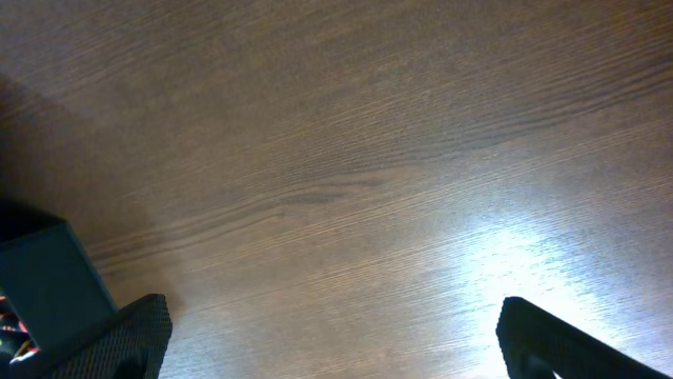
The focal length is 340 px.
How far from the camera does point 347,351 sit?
360 millimetres

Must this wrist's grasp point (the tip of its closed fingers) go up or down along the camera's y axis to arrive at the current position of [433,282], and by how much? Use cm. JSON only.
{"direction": "down", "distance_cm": 5.8}

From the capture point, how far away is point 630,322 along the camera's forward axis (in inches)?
13.02

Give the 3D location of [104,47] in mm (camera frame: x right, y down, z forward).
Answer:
(-208, -128, 308)

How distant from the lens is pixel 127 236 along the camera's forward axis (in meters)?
0.348

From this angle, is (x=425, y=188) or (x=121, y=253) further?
(x=121, y=253)

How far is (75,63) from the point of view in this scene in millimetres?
313

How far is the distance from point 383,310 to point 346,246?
7.7 centimetres

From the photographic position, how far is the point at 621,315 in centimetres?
32.9

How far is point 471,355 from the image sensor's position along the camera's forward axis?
13.80 inches

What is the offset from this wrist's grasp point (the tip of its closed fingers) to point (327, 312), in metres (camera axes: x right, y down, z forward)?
(-0.006, 0.093, 0.256)

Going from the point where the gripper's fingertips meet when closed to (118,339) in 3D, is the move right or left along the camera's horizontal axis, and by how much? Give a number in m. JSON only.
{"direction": "left", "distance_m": 0.047}

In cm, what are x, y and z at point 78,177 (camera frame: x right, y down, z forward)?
(-25.5, -1.1, 33.8)

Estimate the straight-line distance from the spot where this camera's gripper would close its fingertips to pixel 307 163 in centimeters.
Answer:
23.1

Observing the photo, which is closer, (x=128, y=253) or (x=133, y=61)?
(x=133, y=61)

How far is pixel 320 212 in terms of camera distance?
32.7 cm

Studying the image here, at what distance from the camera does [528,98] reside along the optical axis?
0.291 metres

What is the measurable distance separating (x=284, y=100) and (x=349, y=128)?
6.4 cm

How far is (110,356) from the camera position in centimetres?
7.1

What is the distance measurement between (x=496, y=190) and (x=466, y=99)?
0.285 feet

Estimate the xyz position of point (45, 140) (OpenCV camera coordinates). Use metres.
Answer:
(-0.283, -0.047, 0.332)

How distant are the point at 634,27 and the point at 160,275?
0.485 metres

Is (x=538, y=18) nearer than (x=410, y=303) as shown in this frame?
Yes

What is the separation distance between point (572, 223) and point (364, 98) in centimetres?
22.4

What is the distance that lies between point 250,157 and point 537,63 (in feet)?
0.863
